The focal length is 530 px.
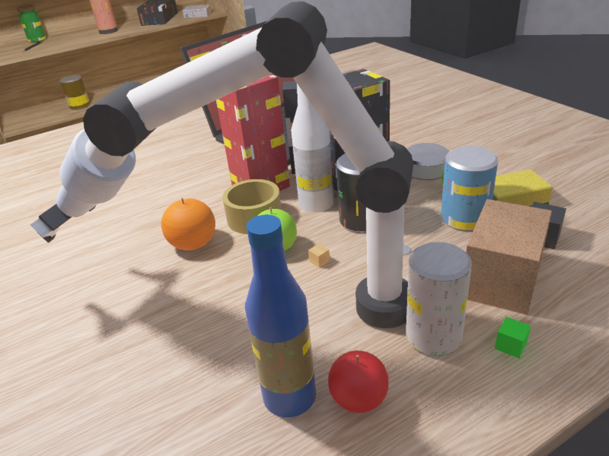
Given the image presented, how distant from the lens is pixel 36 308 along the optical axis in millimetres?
746

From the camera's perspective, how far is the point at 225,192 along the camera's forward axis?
2.857 feet

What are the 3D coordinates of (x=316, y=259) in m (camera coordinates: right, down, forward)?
(0.017, 0.045, 0.765)

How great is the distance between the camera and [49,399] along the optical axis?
2.015 feet

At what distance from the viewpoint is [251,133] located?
86.3 cm

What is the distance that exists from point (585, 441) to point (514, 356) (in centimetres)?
83.3

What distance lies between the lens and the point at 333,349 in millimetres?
642

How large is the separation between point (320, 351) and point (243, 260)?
217mm

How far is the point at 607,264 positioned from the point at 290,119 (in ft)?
1.78

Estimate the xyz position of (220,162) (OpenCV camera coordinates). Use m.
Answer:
(-0.168, -0.132, 1.065)

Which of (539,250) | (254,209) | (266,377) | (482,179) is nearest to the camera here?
(266,377)

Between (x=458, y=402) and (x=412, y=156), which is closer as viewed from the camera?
(x=458, y=402)

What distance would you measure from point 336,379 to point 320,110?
273 mm

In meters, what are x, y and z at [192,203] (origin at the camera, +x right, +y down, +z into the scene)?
(-0.169, -0.037, 0.802)

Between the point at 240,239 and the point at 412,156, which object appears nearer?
the point at 240,239

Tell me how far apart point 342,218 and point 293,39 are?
15.42 inches

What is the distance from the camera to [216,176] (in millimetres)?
1018

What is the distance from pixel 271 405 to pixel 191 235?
1.024 ft

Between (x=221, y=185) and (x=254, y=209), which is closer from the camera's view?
(x=254, y=209)

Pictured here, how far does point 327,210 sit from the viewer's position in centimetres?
89.0

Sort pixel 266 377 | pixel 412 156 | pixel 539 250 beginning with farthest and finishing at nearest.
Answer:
pixel 412 156 > pixel 539 250 > pixel 266 377

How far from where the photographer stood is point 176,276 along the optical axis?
2.559 feet

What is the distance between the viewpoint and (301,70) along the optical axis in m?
0.50
